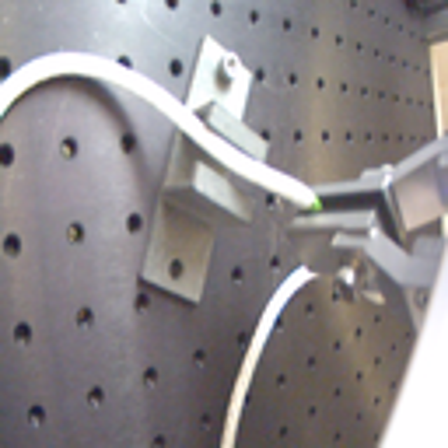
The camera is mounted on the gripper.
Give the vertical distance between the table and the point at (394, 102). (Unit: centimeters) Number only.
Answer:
0.0
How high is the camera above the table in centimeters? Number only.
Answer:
13.7
